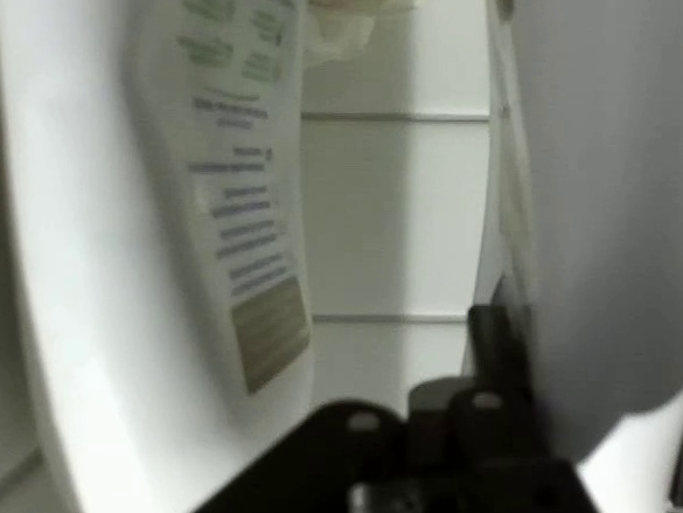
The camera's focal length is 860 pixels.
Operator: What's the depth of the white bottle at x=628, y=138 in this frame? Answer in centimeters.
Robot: 12.1 centimeters
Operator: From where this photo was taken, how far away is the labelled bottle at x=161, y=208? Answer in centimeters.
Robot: 14.0 centimeters
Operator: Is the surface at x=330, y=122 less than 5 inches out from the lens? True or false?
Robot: False
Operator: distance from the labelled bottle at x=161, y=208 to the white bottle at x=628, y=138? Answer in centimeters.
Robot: 7.3 centimeters
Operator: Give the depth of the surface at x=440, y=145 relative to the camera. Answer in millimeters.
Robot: 312 millimeters
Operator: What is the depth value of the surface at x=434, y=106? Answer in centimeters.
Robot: 31.0 centimeters
